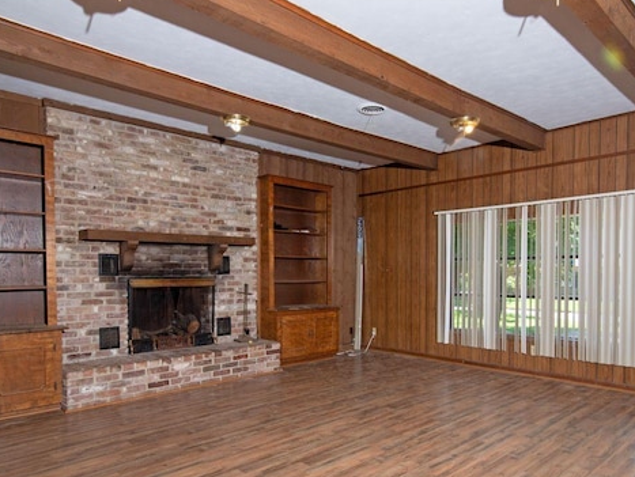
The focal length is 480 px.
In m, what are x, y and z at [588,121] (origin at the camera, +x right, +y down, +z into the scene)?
(3.00, -1.29, 5.03)

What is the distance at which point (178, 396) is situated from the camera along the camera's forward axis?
16.0 ft

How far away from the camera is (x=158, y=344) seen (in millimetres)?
5472

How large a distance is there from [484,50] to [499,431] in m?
2.92

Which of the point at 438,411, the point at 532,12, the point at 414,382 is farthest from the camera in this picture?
the point at 414,382

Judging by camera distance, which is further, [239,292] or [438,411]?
[239,292]

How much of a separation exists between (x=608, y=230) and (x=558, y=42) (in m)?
2.46

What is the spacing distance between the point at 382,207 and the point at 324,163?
114cm

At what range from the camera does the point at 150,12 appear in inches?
118

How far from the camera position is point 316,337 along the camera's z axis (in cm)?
655

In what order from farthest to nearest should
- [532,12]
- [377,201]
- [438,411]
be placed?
[377,201]
[438,411]
[532,12]

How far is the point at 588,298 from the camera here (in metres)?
4.93

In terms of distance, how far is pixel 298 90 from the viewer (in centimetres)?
428

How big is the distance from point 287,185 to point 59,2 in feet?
12.8

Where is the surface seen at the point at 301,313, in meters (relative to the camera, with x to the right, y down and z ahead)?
(-0.20, 0.99, 6.36)

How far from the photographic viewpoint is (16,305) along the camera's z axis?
4.75 meters

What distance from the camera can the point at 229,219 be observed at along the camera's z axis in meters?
6.16

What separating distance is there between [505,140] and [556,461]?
11.8 ft

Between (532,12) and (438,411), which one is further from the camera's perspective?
(438,411)

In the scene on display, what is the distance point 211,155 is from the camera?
19.7ft

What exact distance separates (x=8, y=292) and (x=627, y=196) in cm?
615

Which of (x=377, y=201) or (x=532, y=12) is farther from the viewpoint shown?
(x=377, y=201)

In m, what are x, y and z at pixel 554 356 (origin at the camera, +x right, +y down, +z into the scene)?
(2.70, 1.35, 5.26)
